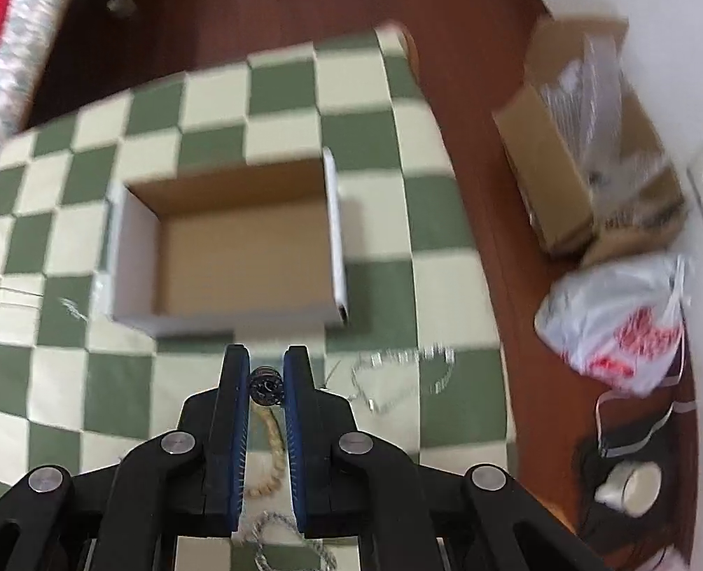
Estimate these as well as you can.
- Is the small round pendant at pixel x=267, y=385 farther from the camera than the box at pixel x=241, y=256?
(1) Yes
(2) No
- 2
